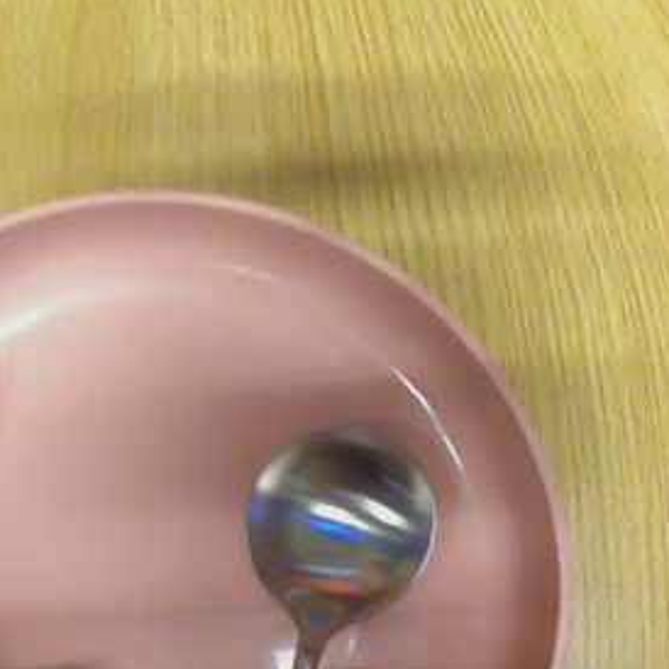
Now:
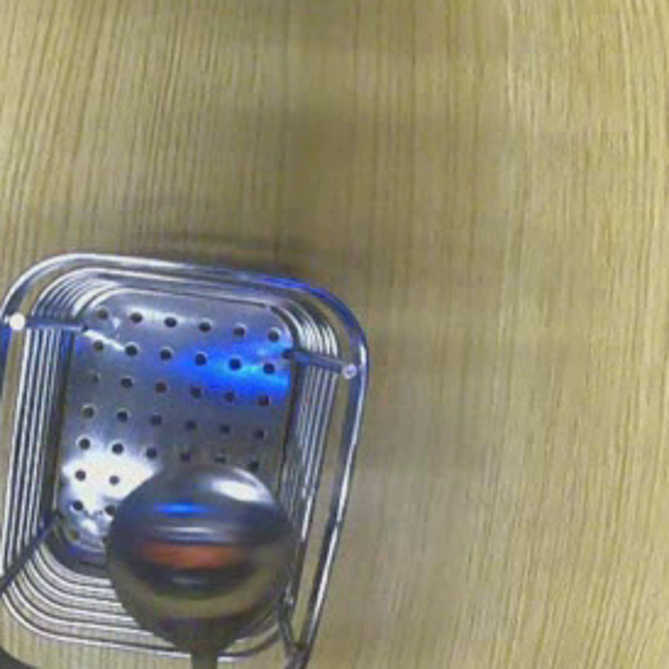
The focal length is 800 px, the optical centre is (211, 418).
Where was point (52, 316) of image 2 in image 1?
moved
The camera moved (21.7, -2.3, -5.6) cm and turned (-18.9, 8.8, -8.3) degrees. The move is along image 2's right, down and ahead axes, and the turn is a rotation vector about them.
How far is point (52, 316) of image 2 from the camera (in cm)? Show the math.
Match in image 1: it moved, so can't triangulate
Estimated depth ≈ 25.1 cm
